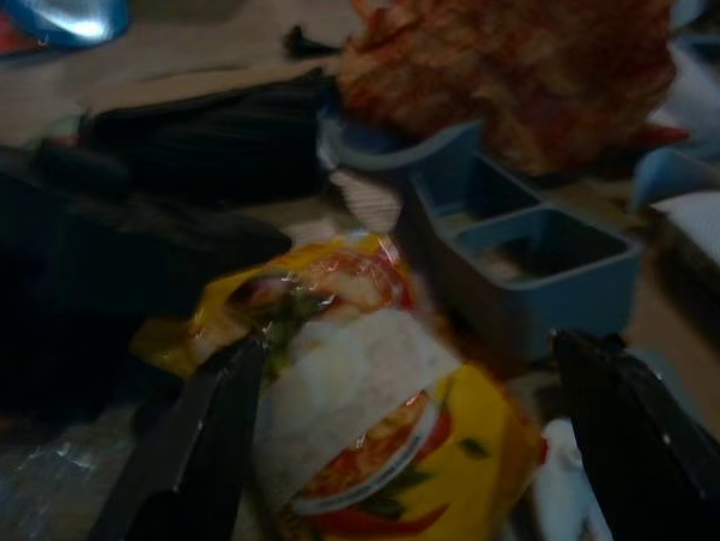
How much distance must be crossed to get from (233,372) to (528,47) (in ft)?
0.60

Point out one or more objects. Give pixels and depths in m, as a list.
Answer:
- grey-blue box [539, 260]: 0.182 m
- yellow snack wrapper [370, 428]: 0.114 m

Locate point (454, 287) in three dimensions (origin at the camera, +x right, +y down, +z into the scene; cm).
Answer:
(3.2, 0.6, 16.5)

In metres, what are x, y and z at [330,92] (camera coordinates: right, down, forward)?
(-0.014, -0.086, 0.236)

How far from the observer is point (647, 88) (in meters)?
0.18

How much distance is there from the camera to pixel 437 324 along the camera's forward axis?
0.17 metres

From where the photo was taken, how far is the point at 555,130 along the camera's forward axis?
8.05 inches

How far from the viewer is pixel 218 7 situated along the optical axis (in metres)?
0.35

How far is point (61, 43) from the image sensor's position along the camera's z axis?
31.7cm

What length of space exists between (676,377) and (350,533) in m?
0.10

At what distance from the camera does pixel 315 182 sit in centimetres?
22.5

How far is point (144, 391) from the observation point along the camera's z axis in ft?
0.54

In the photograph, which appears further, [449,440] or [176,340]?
[176,340]

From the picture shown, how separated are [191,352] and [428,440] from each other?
69 mm

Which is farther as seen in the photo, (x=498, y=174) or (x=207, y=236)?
(x=498, y=174)

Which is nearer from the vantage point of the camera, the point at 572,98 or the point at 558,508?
the point at 558,508

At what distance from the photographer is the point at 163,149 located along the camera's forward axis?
20.0cm

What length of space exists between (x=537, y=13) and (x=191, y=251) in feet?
0.55
